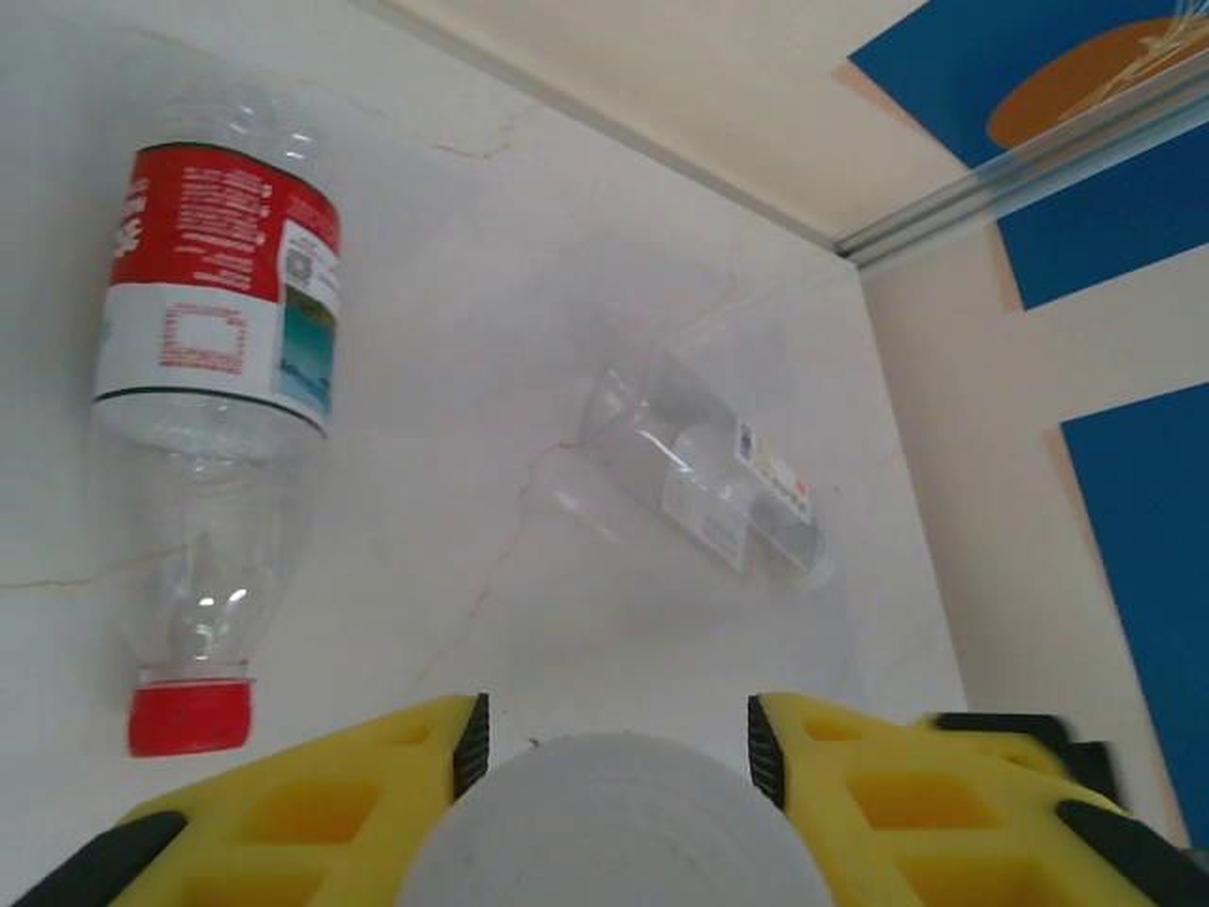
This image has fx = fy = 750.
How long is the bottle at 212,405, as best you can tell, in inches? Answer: 8.8 inches.
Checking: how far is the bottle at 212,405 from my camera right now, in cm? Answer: 22.3 centimetres.
